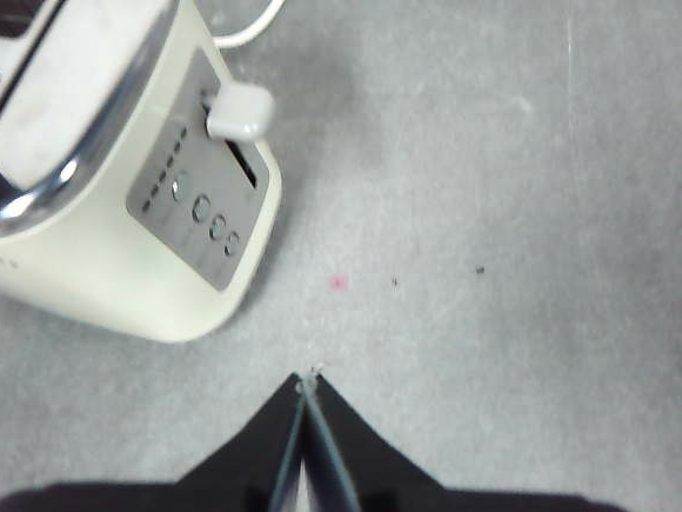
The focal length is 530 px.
vertical aim offset for the toaster, gripper frame (centimeters; positive means down) ... -3.7
tool tip to the button located at <218, 224> along axis (centimeters) ... 15.8
the toaster sideways distance from gripper (centimeters; use signs: + is right) ... -7.9
